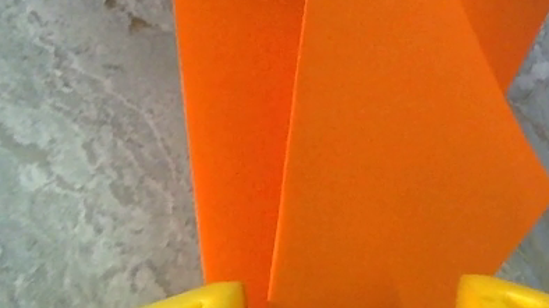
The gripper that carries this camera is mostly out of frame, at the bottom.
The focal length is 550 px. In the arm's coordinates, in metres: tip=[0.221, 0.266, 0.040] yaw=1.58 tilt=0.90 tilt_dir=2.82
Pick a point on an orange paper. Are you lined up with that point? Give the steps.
Orange paper: at (325, 71)
Spot straight below the gripper: (348, 306)
Gap right in the image ≈ -0.012 m
Gap up in the image ≈ 0.035 m
Image right, in the arm's axes = (cos(yaw), sin(yaw)) = (cos(1.58), sin(1.58)) = (-0.009, 1.000)
Image up, in the arm's axes = (-sin(yaw), cos(yaw)) = (-1.000, -0.009)
Move = gap right × image right + gap up × image up = -0.012 × (-0.009, 1.000) + 0.035 × (-1.000, -0.009) = (-0.035, -0.012) m
Target = tip + move = (0.221, 0.266) + (-0.035, -0.012) = (0.186, 0.254) m
Length of the move = √((-0.035)² + (-0.012)²) = 0.037 m
Lined up (within 0.02 m)? 0.037 ≥ 0.02, so no
